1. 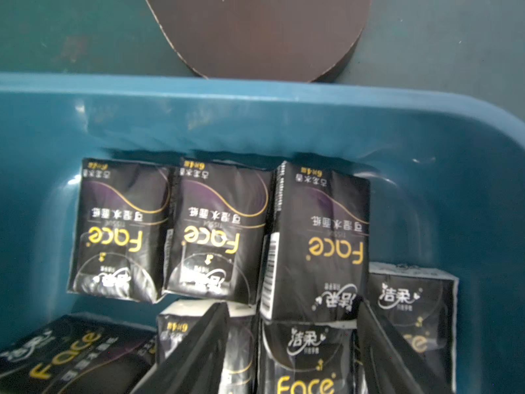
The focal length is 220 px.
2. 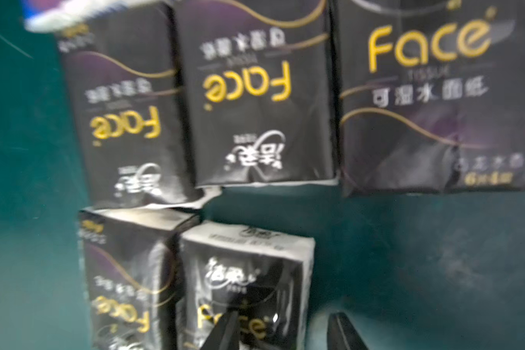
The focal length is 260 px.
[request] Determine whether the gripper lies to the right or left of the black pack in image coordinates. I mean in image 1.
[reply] Right
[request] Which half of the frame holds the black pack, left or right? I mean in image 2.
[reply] Right
